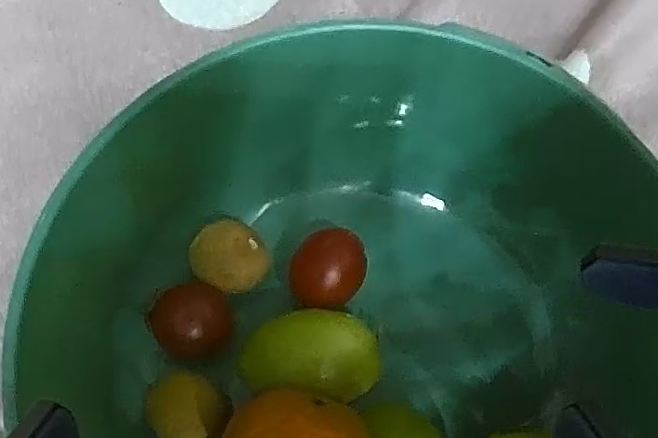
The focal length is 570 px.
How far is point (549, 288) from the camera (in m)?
0.214
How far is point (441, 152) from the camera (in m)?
0.214
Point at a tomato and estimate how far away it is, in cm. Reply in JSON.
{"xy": [329, 264], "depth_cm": 19.9}
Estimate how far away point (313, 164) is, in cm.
21.7
